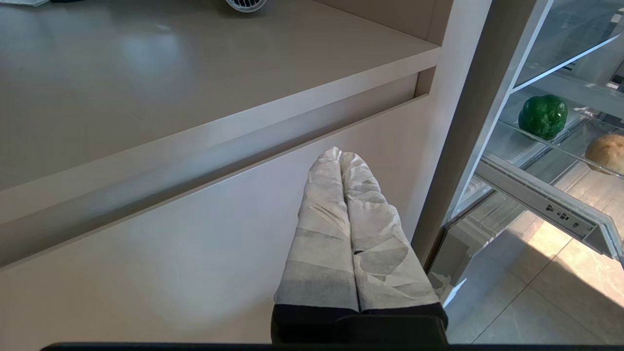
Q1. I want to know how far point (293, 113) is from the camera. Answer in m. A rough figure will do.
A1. 0.22 m

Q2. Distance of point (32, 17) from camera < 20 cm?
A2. no

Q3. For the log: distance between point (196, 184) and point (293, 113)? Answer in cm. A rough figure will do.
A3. 8 cm

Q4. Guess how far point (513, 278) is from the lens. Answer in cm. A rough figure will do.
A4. 130 cm

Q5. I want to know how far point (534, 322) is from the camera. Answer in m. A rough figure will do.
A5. 1.17 m

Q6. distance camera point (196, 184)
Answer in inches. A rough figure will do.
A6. 9 in

